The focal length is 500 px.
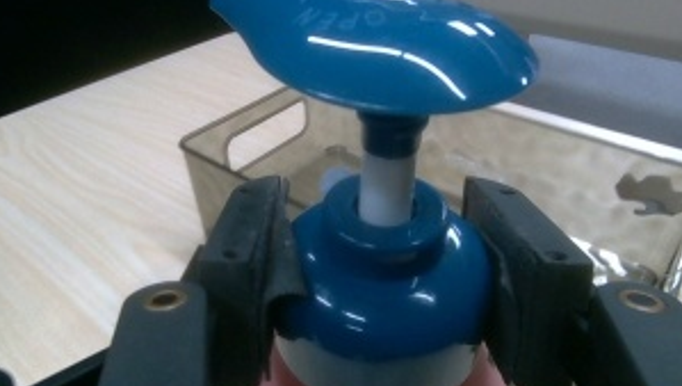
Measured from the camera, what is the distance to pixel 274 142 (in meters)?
0.443

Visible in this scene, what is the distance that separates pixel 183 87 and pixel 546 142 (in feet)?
1.267

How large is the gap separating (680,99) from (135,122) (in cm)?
199.4

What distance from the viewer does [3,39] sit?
94.2cm

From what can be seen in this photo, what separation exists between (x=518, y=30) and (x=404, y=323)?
163.4 cm

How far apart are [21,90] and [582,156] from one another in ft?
3.588

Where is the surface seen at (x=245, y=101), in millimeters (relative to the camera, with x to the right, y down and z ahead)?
(-100, -95, 510)

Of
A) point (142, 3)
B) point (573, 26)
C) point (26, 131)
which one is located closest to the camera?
point (26, 131)

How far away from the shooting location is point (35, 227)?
13.96 inches

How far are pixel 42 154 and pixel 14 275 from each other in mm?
156

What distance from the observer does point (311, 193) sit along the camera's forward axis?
1.239 ft

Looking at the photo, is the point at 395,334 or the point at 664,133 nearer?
the point at 395,334

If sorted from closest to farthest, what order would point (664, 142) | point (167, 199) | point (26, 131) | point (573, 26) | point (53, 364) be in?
point (53, 364) → point (167, 199) → point (26, 131) → point (573, 26) → point (664, 142)

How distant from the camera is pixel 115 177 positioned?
0.403 meters

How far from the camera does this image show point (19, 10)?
3.116 ft

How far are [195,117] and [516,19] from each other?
1310 mm

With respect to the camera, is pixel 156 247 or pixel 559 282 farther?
pixel 156 247

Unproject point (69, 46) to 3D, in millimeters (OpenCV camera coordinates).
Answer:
(-604, -325, 1071)

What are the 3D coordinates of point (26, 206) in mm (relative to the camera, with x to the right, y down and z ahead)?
(-243, 11, 374)

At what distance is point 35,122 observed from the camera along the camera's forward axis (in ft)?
1.579

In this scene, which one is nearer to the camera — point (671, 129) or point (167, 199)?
point (167, 199)

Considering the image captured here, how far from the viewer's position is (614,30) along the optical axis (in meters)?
1.368

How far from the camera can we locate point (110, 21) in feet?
3.754
